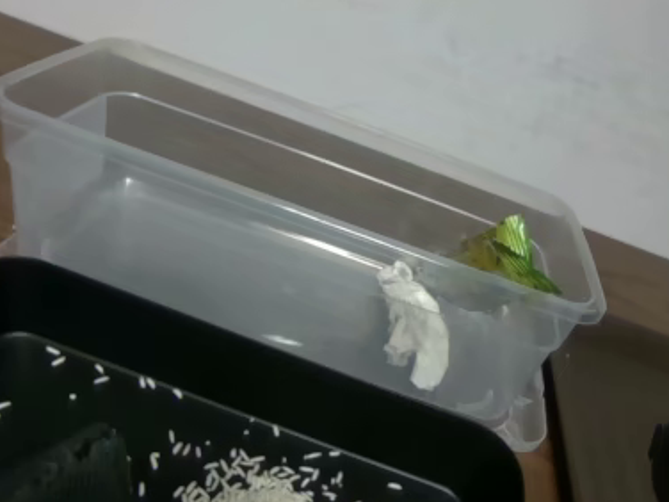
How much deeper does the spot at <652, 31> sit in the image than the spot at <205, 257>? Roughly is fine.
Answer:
20 cm.
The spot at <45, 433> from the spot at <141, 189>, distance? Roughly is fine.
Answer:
11 cm.
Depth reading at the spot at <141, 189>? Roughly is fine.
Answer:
28 cm.
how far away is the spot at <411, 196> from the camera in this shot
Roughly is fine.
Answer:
38 cm.
